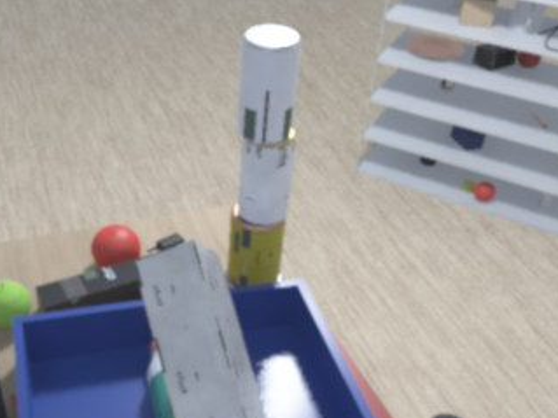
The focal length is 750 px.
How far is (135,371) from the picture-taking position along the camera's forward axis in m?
0.936

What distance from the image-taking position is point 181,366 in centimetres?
76.4

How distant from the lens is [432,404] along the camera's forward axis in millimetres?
1965

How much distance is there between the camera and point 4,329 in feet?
3.215

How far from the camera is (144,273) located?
802mm

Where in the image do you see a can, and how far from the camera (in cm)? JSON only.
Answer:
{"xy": [254, 250], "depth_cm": 99.6}

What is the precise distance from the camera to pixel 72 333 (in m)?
0.925

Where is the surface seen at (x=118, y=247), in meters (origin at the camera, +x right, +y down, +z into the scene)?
(-0.230, 0.054, 1.057)

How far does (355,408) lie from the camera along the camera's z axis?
841 millimetres

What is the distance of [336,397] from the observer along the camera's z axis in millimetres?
897
